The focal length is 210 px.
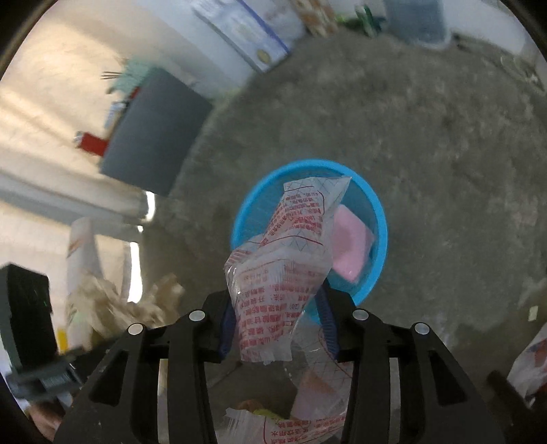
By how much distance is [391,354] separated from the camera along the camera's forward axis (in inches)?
2.48

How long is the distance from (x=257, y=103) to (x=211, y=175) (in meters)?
0.371

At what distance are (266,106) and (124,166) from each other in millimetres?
684

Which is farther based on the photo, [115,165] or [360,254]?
[115,165]

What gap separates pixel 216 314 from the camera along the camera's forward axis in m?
0.080

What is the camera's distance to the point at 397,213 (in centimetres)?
43.5

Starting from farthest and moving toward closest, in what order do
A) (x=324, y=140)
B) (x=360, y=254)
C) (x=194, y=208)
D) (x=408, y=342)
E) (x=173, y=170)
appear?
(x=173, y=170) → (x=194, y=208) → (x=324, y=140) → (x=360, y=254) → (x=408, y=342)

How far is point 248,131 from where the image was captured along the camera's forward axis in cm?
76.9

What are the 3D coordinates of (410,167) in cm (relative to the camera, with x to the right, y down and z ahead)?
(31.9, -14.5, 43.7)

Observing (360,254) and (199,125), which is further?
(199,125)

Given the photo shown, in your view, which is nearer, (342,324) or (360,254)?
(342,324)

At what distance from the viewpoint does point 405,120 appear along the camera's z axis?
46.3 centimetres

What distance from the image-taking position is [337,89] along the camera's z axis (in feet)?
1.985

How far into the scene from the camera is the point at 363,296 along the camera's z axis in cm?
25.0

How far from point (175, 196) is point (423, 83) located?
3.739ft

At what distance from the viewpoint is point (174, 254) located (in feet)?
2.686

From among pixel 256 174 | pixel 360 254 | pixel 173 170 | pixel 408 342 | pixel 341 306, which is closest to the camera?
pixel 408 342

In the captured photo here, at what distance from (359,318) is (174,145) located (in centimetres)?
106.9

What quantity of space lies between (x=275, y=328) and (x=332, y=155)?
55.2 centimetres

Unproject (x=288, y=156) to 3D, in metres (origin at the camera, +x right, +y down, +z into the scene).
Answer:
(0.021, -0.219, 0.636)

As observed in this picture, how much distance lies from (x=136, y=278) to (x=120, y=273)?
10.6 centimetres

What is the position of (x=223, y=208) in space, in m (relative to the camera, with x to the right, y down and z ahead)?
(-0.203, -0.062, 0.722)

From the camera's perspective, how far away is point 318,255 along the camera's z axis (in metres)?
0.098
